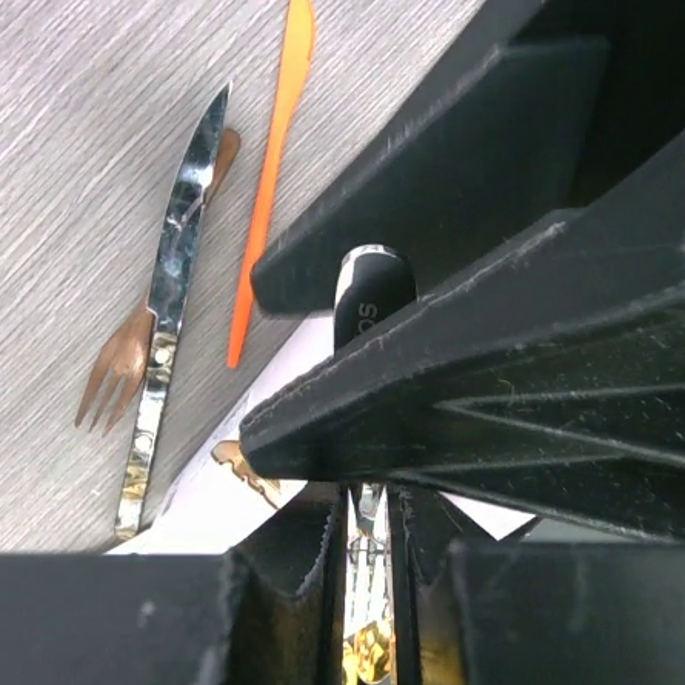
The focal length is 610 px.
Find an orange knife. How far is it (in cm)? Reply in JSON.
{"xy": [300, 30], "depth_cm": 28.5}
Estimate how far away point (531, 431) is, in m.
0.088
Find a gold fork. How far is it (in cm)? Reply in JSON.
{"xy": [123, 357], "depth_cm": 30.1}
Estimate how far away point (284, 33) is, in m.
0.285
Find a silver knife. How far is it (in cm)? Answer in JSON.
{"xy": [191, 188], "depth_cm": 28.3}
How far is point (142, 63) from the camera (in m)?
0.277
